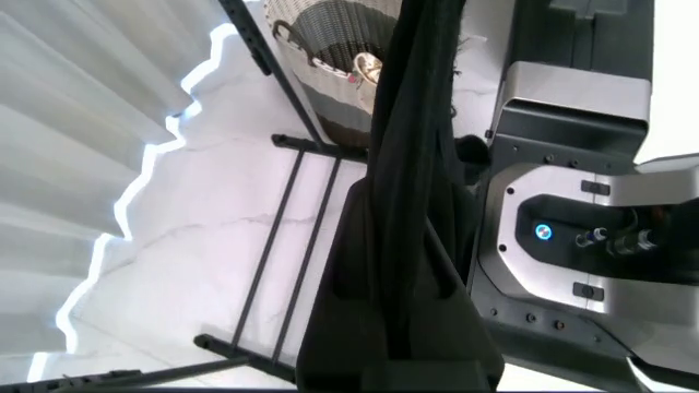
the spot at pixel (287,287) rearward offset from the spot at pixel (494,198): 0.75 meters
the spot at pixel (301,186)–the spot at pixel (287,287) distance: 0.35 meters
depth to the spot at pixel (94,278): 1.25 meters
